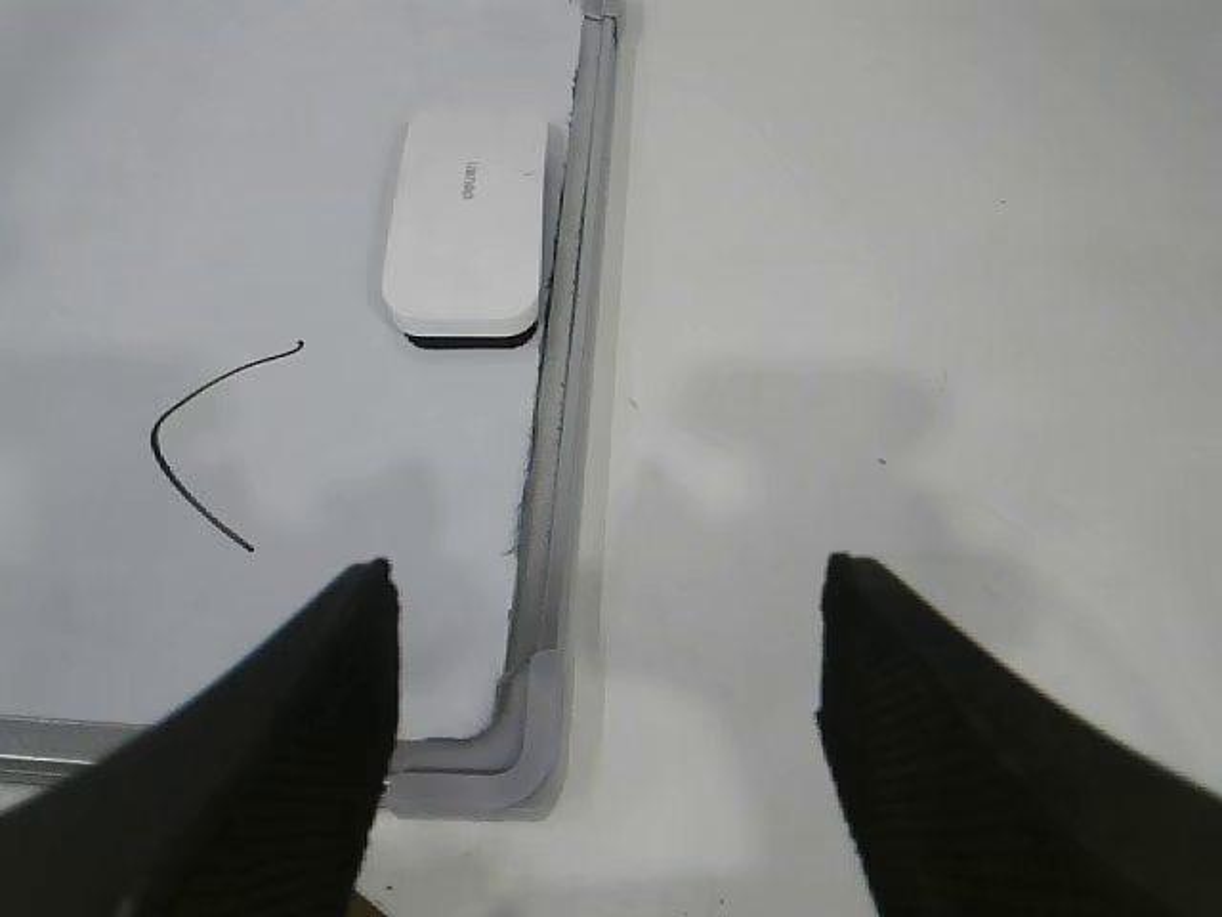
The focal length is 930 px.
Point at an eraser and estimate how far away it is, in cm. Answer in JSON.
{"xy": [466, 226], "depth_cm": 37.0}
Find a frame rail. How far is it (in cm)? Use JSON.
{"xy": [564, 383], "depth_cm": 36.3}
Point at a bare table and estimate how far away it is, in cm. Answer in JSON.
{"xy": [917, 285], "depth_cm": 40.9}
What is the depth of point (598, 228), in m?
0.42
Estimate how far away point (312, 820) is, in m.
0.09
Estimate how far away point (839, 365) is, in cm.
38.2
